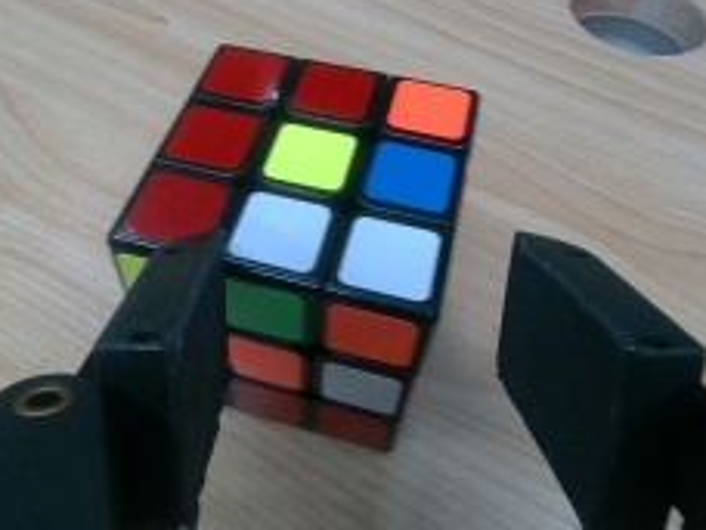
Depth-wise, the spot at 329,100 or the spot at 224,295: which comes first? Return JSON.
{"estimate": "spot at 224,295"}

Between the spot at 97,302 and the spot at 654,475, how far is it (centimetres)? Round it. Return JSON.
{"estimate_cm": 13}

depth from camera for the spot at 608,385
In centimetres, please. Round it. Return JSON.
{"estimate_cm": 8}

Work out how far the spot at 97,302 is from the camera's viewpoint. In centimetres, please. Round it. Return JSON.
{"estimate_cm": 16}

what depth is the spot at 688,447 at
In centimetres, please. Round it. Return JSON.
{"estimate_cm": 8}

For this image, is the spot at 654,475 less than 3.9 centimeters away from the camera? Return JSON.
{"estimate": false}

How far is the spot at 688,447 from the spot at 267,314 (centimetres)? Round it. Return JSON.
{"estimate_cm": 5}

